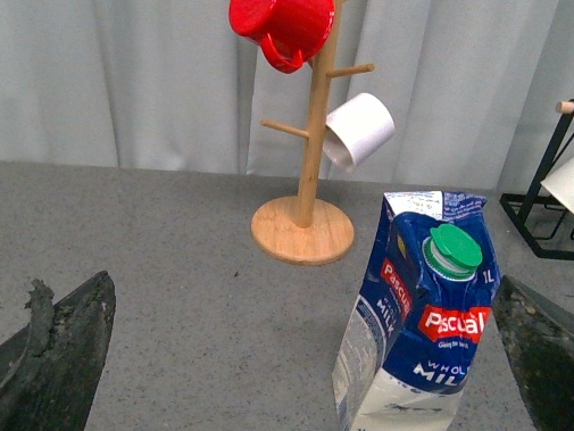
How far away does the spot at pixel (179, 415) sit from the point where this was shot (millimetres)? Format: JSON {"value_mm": 369}
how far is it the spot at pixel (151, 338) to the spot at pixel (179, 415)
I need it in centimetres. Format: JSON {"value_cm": 8.6}
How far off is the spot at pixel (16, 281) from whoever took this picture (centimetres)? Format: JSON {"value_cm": 47.0}
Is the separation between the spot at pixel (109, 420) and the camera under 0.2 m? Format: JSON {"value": false}
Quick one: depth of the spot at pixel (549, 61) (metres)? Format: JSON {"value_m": 0.638}
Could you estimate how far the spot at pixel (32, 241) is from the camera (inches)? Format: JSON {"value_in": 20.6}
